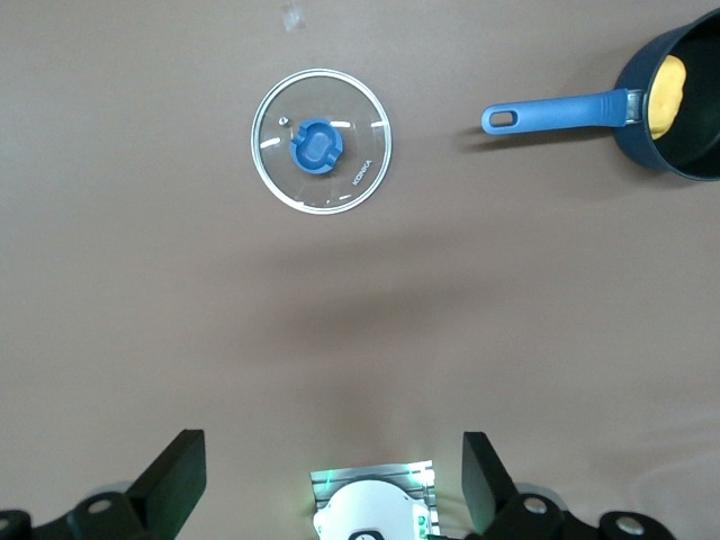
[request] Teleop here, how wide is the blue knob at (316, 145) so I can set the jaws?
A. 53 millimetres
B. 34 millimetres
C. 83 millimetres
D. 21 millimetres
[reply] A. 53 millimetres
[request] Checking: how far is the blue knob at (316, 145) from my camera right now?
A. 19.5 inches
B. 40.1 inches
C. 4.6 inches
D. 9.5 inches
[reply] A. 19.5 inches
